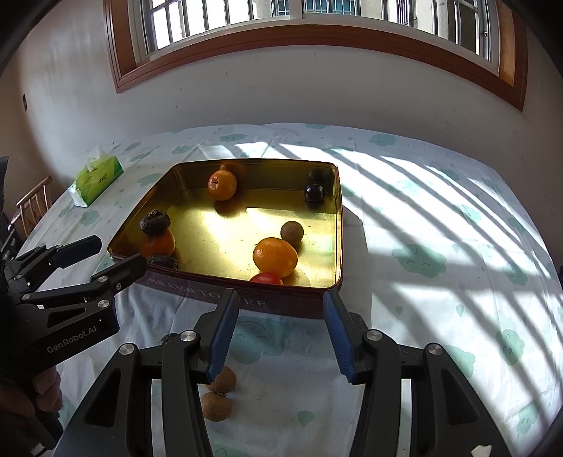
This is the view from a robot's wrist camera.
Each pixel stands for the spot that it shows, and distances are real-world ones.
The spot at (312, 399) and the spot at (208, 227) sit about 0.217 metres from each other.
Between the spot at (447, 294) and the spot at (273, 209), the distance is 0.230 metres.
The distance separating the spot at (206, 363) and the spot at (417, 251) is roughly 0.238 metres.
